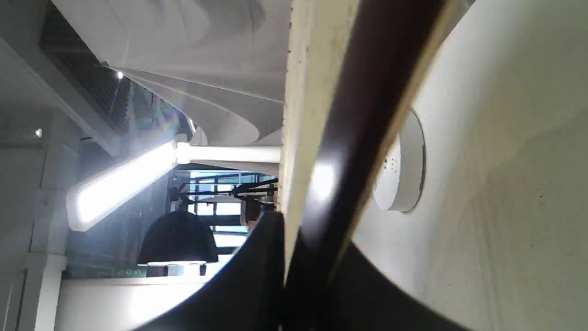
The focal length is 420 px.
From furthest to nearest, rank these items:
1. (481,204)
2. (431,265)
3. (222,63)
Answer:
(222,63) > (431,265) > (481,204)

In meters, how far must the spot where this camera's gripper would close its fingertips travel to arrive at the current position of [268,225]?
0.020

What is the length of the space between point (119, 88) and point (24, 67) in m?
1.763

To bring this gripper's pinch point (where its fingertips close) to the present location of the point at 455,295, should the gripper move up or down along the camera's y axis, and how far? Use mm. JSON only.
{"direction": "down", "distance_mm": 134}

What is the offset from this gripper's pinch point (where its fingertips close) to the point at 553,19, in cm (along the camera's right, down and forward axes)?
(18.4, -11.8, 18.2)

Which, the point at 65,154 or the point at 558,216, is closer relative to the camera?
the point at 558,216

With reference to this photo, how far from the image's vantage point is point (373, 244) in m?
0.759

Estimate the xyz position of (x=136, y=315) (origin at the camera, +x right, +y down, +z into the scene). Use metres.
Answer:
(-1.646, 1.752, 4.241)

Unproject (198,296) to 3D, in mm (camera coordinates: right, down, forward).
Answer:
(-17, 26, 71)

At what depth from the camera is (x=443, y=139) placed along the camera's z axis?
1.562 feet

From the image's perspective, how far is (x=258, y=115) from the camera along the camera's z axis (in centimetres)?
248.4

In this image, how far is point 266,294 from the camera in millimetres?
72

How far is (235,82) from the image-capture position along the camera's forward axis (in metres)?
2.107

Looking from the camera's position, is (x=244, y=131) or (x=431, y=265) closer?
(x=431, y=265)

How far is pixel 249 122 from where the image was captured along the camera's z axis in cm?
254.9

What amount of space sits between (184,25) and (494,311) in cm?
155.0

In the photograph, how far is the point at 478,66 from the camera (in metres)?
0.407

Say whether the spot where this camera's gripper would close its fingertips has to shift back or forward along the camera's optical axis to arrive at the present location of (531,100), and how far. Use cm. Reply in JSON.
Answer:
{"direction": "forward", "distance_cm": 20.4}

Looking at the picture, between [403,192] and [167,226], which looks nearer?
[403,192]

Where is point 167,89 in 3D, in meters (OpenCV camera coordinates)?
(-0.719, -0.287, 2.281)

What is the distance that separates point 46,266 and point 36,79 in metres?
1.884

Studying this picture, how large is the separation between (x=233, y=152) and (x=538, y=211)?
0.380 m

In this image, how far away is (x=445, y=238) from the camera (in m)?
0.470

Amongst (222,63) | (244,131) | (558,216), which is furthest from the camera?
(244,131)

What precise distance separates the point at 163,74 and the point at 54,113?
121.90 inches

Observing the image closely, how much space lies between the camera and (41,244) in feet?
14.102

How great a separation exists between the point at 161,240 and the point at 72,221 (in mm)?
4109
